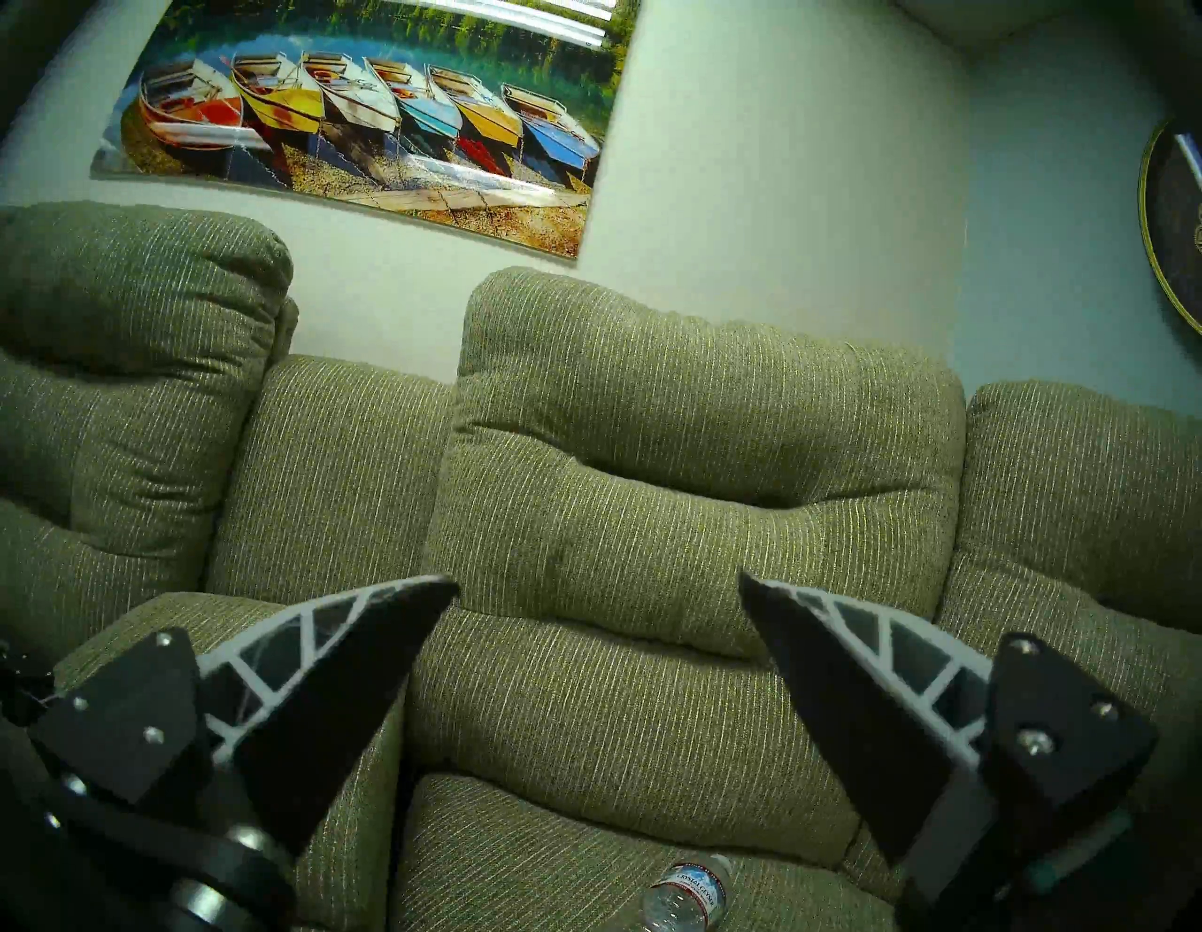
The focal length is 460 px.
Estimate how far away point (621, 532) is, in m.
0.54
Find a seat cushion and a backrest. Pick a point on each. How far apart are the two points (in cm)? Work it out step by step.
Seat cushion: pixel (490, 862), depth ≈ 38.2 cm
Backrest: pixel (636, 454), depth ≈ 59.7 cm
Offset across the image ≈ 42.5 cm
Depth offset = 59.7 - 38.2 = 21.5 cm
Total distance = √(offset across the image² + depth offset²) = √(42.5² + 21.5²) = 47.6 cm
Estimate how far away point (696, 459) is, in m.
0.59
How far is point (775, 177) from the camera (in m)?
1.06
